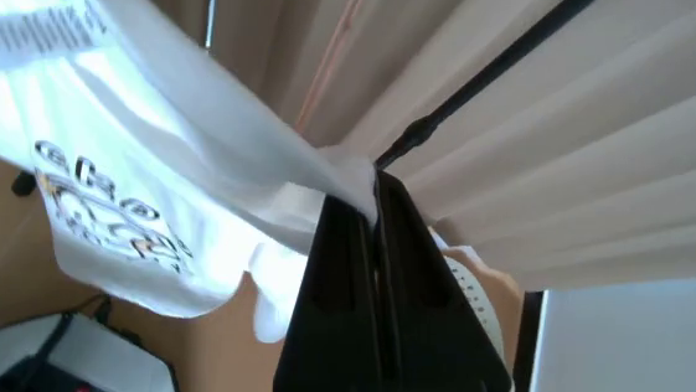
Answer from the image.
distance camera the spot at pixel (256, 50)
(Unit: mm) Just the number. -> 936
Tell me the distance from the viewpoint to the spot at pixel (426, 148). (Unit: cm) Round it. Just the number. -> 104
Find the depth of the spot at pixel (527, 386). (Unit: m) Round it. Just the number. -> 1.46
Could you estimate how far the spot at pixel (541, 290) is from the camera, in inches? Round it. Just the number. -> 62
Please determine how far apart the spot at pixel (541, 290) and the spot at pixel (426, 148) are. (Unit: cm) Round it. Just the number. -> 90
